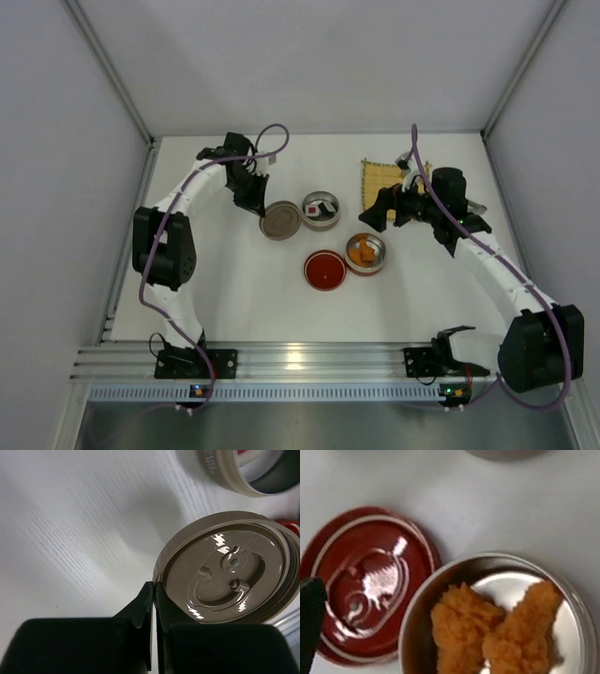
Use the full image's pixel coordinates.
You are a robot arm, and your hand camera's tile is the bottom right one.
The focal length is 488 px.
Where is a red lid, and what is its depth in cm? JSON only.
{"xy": [367, 581], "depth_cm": 36.2}
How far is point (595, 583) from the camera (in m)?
0.314
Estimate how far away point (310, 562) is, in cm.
37.6
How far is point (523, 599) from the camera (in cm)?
29.7
